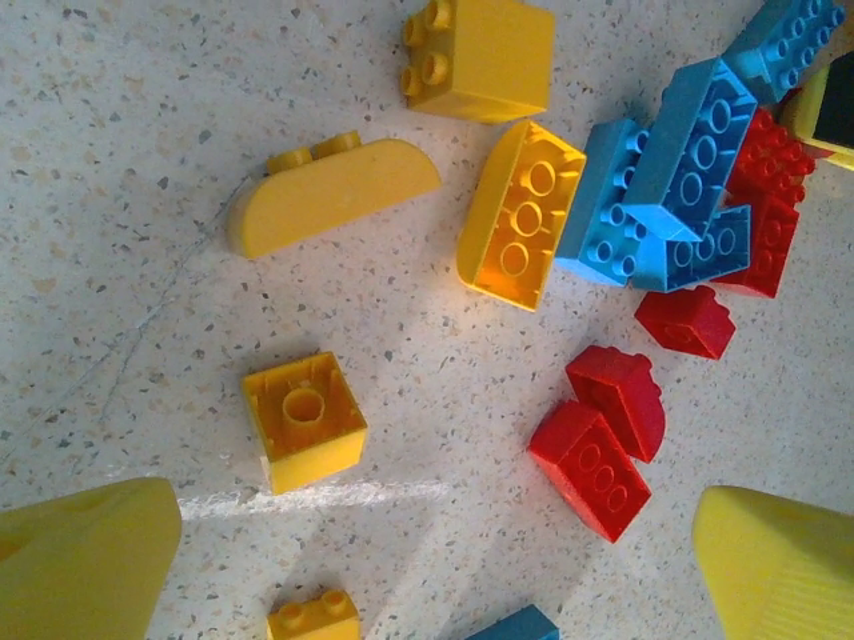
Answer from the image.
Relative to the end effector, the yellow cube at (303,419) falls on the left.
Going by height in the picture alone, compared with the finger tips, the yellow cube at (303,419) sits higher.
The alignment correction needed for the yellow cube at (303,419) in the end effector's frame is 0.043 m left and 0.033 m down.
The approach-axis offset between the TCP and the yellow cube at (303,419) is 0.068 m.
